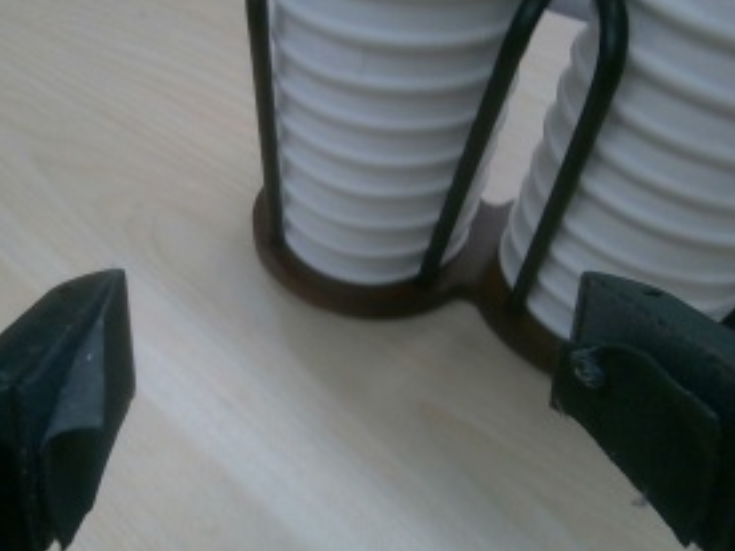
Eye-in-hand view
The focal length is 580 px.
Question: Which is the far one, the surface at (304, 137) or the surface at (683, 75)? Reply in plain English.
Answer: The surface at (304, 137) is more distant.

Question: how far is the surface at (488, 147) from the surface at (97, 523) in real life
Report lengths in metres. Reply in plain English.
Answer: It comes to 0.182 m.

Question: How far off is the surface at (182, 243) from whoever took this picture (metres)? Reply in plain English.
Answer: I'd say 0.267 m.

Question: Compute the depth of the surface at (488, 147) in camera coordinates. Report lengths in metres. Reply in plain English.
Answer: 0.203 m, roughly.

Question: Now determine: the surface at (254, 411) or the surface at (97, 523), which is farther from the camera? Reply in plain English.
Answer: The surface at (254, 411), by depth.

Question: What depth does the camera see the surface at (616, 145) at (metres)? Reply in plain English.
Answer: 0.175 m, roughly.

